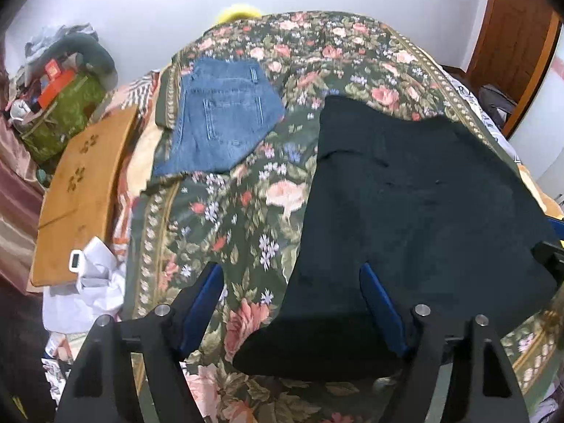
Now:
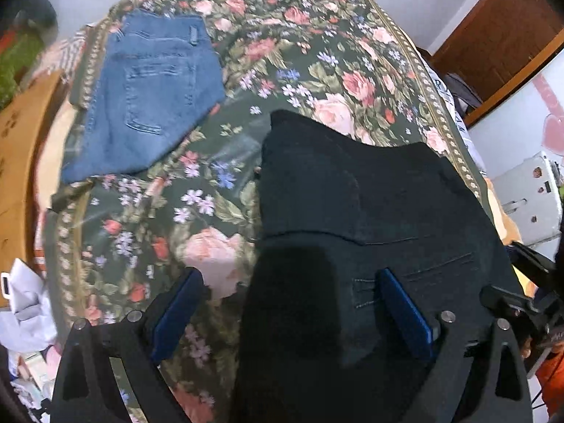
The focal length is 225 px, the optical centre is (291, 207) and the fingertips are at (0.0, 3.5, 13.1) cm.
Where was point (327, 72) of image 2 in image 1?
[359, 88]
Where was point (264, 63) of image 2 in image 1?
[312, 86]
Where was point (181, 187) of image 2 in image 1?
[262, 162]
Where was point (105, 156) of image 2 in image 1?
[193, 160]
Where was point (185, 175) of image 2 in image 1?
[265, 156]
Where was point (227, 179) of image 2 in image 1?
[295, 156]
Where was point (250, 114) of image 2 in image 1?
[307, 119]
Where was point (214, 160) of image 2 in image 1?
[285, 146]
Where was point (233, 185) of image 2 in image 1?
[299, 159]
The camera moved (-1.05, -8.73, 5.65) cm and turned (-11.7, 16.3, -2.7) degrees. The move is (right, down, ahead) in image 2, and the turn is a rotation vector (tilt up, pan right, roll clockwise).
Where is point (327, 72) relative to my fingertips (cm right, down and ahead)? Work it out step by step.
Match in image 1: (359, 88)
Lens distortion: large, but it mostly cancels out here
Corrected for the turn = (359, 88) rotated by (11.7, -16.3, 2.7) degrees = (305, 32)
Parallax in y = 32 - 72 = -40 px
Pixels from centre = 32 - 207 = -175 px
Depth = (focal length * move down - pixels from centre * move ahead) / parallax = (225 * (-8.73) - (-175) * 5.65) / (-40) = (-1964.25 - (-988.75)) / (-40) = -975.5 / (-40) = 24.4 cm
Right of the camera: about 4.6 cm
Down from the camera: about -16.9 cm
From the fingertips = (right, down, depth) - fingertips = (4.6, -16.9, 24.4) - (0.0, 3.5, 13.1) = (4.6, -20.4, 11.3) cm
Between the fingers? no
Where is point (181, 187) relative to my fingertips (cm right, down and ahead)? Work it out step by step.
Match in image 1: (262, 162)
Lens distortion: small
Corrected for the turn = (262, 162) rotated by (11.7, -16.3, 2.7) degrees = (191, 102)
Parallax in y = 102 - 187 = -85 px
Pixels from centre = 102 - 207 = -105 px
Depth = (focal length * move down - pixels from centre * move ahead) / parallax = (225 * (-8.73) - (-105) * 5.65) / (-85) = (-1964.25 - (-593.25)) / (-85) = -1371 / (-85) = 16.1 cm
Right of the camera: about -8.6 cm
Down from the camera: about -1.6 cm
From the fingertips = (right, down, depth) - fingertips = (-8.6, -1.6, 16.1) - (0.0, 3.5, 13.1) = (-8.6, -5.1, 3.0) cm
Between the fingers? no
